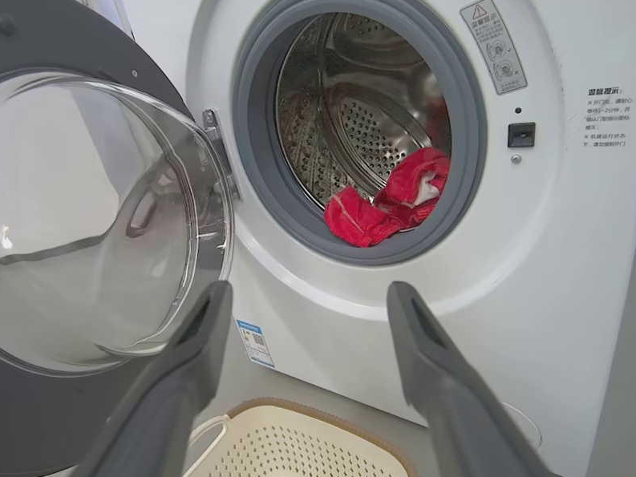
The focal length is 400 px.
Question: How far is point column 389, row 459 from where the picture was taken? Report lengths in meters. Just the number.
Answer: 0.442

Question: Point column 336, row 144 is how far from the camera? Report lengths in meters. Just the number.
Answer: 0.795

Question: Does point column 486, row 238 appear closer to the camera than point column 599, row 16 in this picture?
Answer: Nope.

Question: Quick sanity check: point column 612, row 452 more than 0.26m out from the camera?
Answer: Yep.

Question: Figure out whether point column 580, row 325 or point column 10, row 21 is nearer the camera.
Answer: point column 10, row 21

